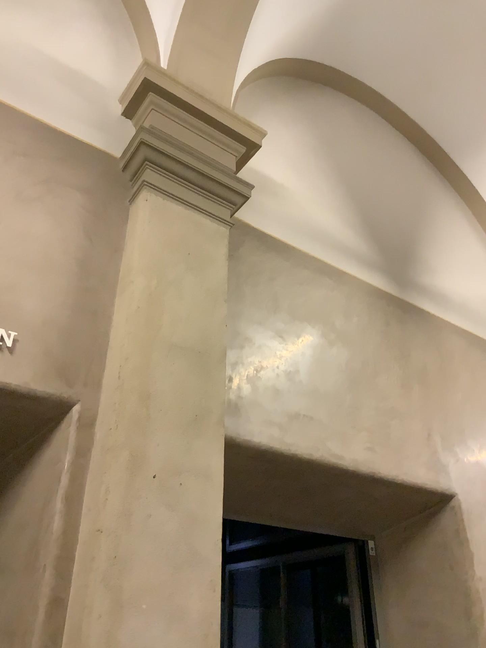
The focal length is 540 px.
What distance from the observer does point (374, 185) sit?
4.79 metres

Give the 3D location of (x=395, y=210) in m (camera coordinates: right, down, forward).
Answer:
(1.36, -0.96, 4.82)

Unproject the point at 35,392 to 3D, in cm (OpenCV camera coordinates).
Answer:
(-84, 30, 219)

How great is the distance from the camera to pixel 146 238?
267 cm

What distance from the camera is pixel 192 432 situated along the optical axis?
234 centimetres

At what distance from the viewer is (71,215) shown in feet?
8.82

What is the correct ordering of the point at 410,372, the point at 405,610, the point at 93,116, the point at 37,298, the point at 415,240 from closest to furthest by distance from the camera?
the point at 37,298 < the point at 93,116 < the point at 405,610 < the point at 410,372 < the point at 415,240

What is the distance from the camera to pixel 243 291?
3.20 meters

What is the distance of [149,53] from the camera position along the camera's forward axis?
3.62m

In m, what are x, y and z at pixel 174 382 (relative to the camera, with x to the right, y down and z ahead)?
(-0.30, 0.29, 2.40)

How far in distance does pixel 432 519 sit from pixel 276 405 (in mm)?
1464

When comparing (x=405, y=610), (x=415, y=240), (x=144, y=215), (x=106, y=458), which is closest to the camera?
(x=106, y=458)

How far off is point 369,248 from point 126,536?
9.97 ft

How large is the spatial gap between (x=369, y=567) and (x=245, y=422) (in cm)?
166

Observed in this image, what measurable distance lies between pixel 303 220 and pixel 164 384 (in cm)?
201

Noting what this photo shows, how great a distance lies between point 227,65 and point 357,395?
2.36 meters

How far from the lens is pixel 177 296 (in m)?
2.63

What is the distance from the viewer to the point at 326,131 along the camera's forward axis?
476 cm

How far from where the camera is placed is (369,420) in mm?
3350

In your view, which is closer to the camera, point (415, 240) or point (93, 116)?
point (93, 116)

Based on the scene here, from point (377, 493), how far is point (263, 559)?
148 cm

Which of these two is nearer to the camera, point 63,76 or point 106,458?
point 106,458

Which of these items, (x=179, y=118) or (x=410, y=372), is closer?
(x=179, y=118)
